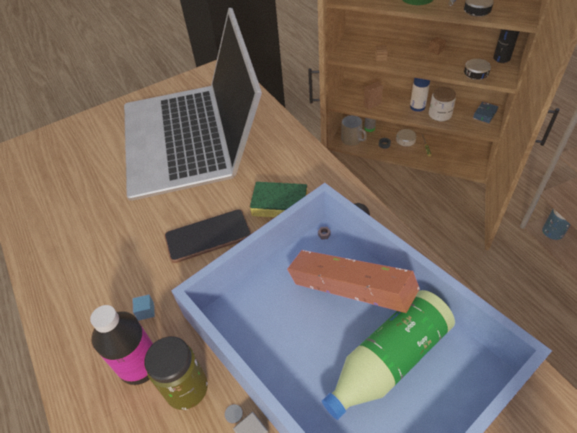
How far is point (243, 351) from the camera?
68.8cm

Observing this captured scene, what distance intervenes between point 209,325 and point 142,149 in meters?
0.478

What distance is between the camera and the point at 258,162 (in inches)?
37.19

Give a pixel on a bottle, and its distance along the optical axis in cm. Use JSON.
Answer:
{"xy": [121, 343], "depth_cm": 59.3}

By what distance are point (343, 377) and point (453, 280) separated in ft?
0.660

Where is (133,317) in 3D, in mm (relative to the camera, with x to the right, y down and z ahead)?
(-201, 131, 623)

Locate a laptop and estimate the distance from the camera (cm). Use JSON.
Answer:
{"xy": [193, 126], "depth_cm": 100.9}

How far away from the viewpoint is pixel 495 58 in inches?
67.96

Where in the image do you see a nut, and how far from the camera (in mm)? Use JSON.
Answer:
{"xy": [324, 230], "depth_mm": 814}

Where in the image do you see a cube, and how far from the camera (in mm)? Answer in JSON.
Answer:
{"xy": [143, 307], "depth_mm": 720}

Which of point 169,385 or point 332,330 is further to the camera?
point 332,330

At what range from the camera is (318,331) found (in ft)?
2.295

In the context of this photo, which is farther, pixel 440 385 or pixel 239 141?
pixel 239 141

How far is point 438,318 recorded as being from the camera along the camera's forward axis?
24.92 inches

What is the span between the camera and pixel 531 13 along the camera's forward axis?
4.957 feet

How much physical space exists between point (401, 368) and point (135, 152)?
0.666m

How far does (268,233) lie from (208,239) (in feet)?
0.433

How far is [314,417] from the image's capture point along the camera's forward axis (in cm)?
62.2

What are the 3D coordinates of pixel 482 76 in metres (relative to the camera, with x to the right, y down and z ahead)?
(0.671, -0.484, 1.658)

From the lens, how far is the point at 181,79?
45.28 inches

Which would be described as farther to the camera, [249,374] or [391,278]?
[391,278]
